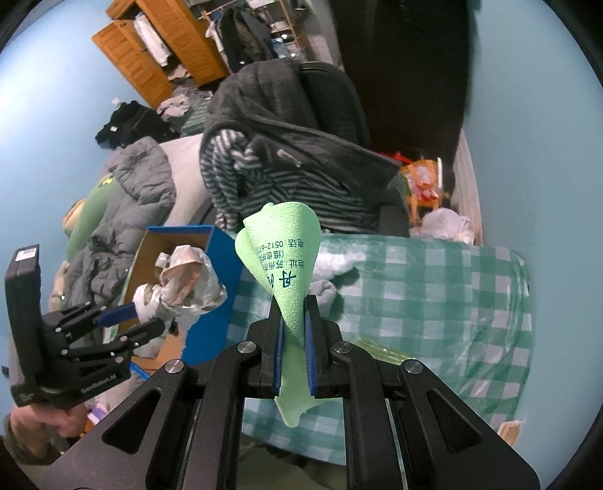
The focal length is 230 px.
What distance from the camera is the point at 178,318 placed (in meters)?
0.199

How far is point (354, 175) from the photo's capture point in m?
0.460

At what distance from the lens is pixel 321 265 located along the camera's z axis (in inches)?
14.16

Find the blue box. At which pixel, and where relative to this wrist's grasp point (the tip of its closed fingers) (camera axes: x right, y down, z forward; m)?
[211,331], offset (-0.139, 0.115, 0.237)

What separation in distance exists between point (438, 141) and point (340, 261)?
0.934 meters

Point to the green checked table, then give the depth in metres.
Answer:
[433, 301], 0.309 metres

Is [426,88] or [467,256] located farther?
[426,88]

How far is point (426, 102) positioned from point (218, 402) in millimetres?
1064

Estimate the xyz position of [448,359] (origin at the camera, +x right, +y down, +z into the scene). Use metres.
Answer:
(0.237, 0.175, 0.261)

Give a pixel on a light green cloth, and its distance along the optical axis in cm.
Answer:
(282, 256), 12.0 cm

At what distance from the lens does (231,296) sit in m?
0.424

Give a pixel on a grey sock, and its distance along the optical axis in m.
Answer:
[324,290], 0.352 m

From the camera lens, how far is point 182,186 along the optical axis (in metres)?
1.100

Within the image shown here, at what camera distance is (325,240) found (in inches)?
16.53

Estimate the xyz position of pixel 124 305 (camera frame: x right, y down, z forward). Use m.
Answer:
(-0.176, 0.065, 0.192)

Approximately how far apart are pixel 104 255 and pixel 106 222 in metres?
0.306

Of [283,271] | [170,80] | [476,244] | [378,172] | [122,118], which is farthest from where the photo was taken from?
[170,80]

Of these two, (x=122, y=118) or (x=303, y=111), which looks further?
(x=122, y=118)

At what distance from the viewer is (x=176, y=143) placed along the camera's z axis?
137.9 centimetres

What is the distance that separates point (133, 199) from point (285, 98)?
3.686ft

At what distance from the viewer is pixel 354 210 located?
588 millimetres
